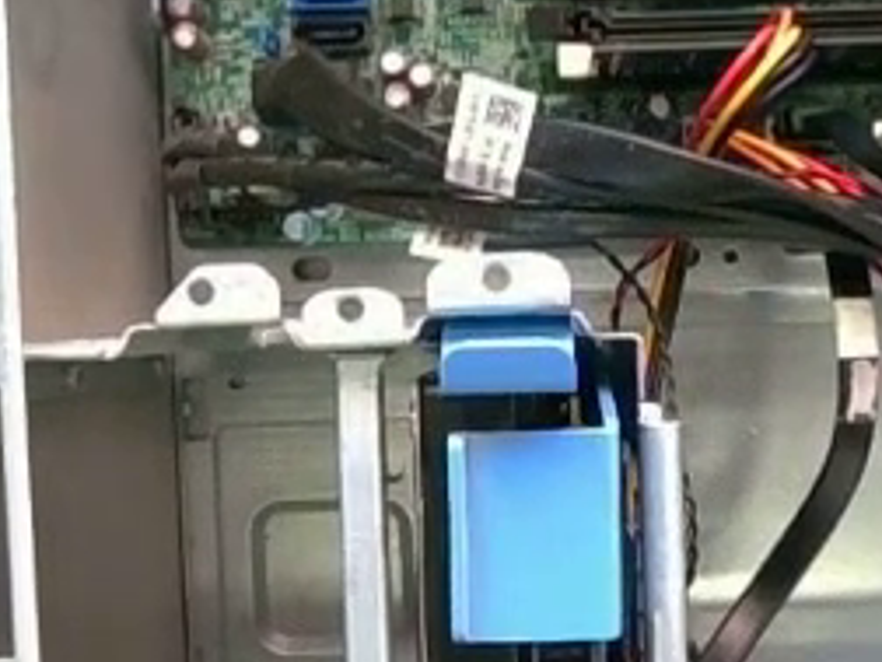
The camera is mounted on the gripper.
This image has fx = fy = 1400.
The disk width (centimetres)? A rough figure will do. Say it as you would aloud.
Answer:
two centimetres
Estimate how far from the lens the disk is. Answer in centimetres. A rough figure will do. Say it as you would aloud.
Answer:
seventeen centimetres
